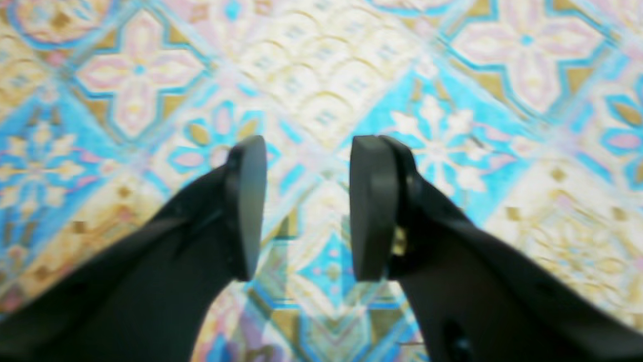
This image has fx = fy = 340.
Input: depth from camera for pixel column 541, row 211
Answer in inches.
Output: Around 7.3 inches.
Input: For this photo, is pixel column 235, row 207 or pixel column 59, row 266 closer to the camera?
Output: Pixel column 235, row 207 is closer to the camera.
Input: Does pixel column 100, row 112 appear deeper in the image than pixel column 550, row 222? True or false?
Output: true
Input: Guess how far pixel column 267, row 209 is from the lens. Answer in inches.
Output: I'd say 7.8 inches.
Input: Need depth of pixel column 250, row 59 from the camera. Answer in inches.
Output: Depth: 8.7 inches.
Input: Determine the distance from pixel column 235, row 207 to pixel column 250, row 59. Answer in inches.
Output: They're about 6.3 inches apart.
Input: I'd like to know the distance between pixel column 550, row 222 and pixel column 59, row 266. Answer in inches.
Output: ~11.0 inches
